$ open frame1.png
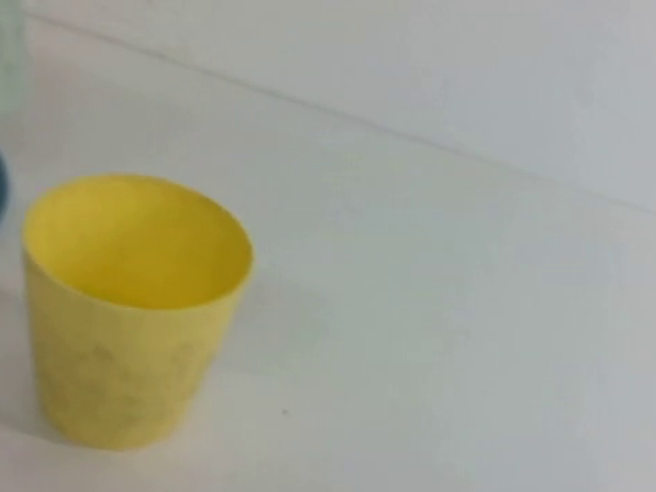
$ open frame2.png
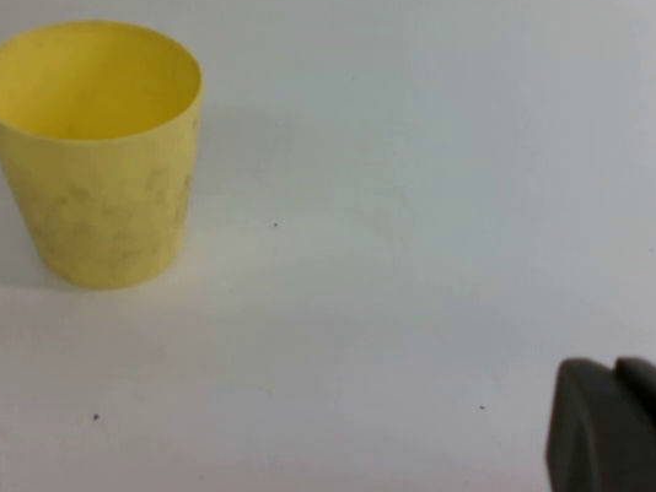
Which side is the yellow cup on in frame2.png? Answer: Left
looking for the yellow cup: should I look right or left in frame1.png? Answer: Left
